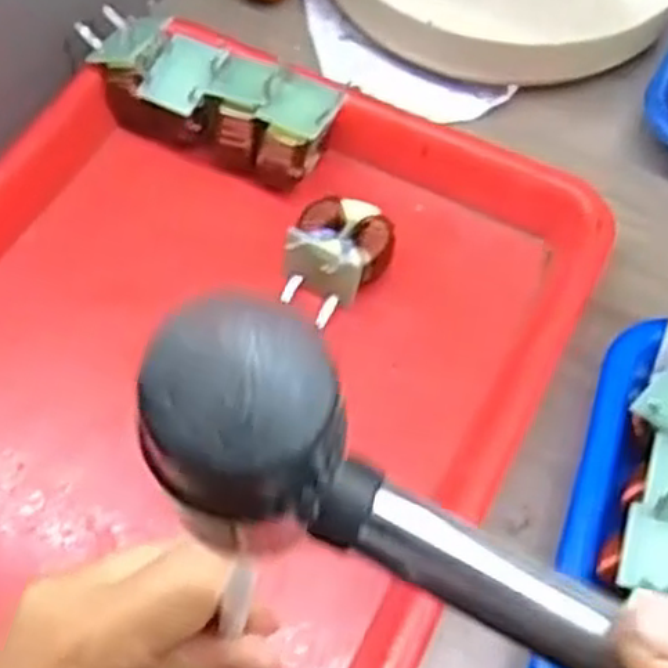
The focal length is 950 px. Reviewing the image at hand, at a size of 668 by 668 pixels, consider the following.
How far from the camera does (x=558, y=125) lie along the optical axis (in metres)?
0.471

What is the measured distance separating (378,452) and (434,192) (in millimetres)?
135

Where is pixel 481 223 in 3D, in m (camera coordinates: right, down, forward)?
(0.068, -0.051, 0.443)

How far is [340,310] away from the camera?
16.04 inches

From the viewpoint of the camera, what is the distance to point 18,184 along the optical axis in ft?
1.321

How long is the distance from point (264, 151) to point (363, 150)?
4.7 centimetres

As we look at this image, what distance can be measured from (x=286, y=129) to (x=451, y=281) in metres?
0.099

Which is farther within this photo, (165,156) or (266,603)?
(165,156)

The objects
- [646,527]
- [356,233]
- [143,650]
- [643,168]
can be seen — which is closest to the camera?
[143,650]

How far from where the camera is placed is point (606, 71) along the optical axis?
0.476 m

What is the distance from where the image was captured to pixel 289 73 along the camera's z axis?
423 millimetres

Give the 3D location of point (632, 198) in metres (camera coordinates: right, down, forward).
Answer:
(0.140, -0.064, 0.455)

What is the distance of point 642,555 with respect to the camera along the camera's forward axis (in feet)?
1.055

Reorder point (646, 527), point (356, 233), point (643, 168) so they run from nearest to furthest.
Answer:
1. point (646, 527)
2. point (356, 233)
3. point (643, 168)

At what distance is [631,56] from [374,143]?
142mm

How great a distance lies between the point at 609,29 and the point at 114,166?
0.247 meters

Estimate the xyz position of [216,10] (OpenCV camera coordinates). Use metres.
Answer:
(-0.064, -0.177, 0.513)

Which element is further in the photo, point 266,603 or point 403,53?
point 403,53

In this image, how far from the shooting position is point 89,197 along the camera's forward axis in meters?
0.423

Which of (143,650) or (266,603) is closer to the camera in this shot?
(143,650)

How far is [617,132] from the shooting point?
0.468 m

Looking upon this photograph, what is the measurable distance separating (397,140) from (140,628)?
269 mm

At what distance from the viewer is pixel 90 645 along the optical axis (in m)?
0.233
